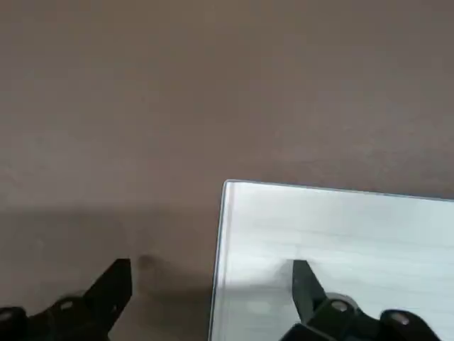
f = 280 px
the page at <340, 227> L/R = right
